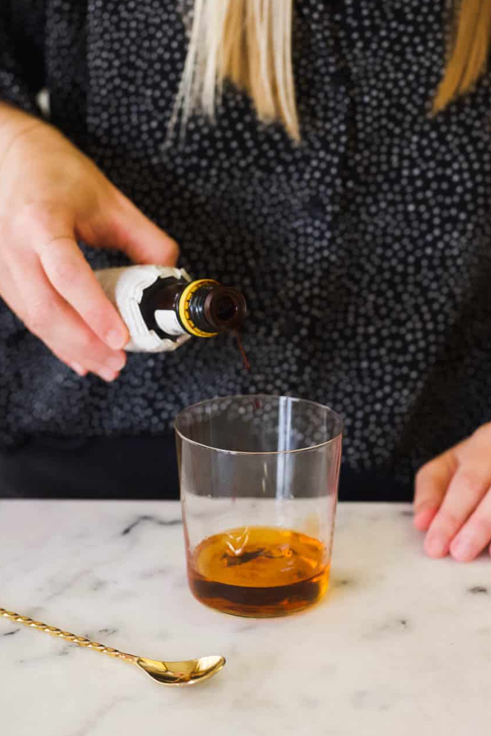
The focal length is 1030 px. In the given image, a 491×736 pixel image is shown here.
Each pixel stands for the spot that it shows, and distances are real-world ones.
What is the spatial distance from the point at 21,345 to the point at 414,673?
63 cm

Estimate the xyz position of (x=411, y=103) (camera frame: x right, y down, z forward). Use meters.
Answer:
(0.16, -0.25, 0.94)

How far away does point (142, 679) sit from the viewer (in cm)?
55

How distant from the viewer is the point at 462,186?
0.95m

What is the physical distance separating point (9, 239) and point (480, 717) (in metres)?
0.45

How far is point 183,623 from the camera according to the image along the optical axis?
608 millimetres

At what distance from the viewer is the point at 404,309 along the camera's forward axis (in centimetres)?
98

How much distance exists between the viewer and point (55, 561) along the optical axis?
684 millimetres

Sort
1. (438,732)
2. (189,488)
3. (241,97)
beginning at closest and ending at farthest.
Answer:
1. (438,732)
2. (189,488)
3. (241,97)

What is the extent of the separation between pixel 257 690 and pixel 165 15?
645 mm

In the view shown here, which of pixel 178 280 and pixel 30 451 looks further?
pixel 30 451

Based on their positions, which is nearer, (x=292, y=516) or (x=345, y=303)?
(x=292, y=516)

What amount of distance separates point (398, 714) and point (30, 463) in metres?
0.62

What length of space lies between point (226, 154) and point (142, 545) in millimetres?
408

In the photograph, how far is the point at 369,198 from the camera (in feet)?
3.14

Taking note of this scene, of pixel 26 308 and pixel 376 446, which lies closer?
pixel 26 308

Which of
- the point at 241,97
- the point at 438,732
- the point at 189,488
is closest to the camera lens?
the point at 438,732

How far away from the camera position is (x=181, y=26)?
94 centimetres

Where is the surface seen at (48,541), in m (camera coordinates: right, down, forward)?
(-0.13, 0.12, 0.71)

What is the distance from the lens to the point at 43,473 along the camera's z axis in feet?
3.46

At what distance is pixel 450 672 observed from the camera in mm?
558

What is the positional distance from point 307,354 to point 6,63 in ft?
1.35

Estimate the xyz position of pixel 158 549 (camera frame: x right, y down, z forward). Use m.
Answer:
(-0.06, 0.12, 0.70)
